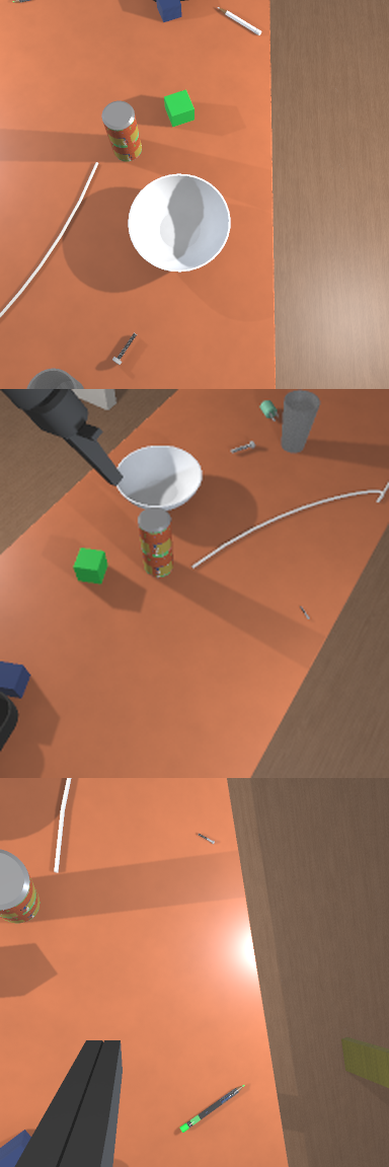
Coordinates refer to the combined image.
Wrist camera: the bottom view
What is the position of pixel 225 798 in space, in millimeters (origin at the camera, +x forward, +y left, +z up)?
(505, -45, 255)

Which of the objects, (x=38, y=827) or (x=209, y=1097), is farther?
(x=209, y=1097)

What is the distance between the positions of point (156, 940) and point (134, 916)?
0.045 meters

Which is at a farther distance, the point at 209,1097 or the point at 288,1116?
the point at 288,1116

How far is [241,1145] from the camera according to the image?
54.1 cm

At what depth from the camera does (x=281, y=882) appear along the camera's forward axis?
1.542 meters

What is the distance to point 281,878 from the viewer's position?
5.057 ft

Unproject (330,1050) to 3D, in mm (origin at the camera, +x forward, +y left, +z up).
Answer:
(1683, -656, -374)

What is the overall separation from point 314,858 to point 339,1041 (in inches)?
34.53

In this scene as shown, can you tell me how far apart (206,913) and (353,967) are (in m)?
1.424

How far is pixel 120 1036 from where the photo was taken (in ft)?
1.525

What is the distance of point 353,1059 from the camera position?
1653 millimetres

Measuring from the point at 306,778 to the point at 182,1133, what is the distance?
1624 mm

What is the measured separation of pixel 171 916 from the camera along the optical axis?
1.586 ft

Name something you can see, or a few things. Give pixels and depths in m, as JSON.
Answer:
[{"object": "pencil", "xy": [210, 1108], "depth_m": 0.510}, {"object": "can", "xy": [1, 884], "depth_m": 0.289}, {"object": "cube", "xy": [11, 1151], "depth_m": 0.390}]

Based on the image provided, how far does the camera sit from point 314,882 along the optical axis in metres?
1.606

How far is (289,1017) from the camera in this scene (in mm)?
1589
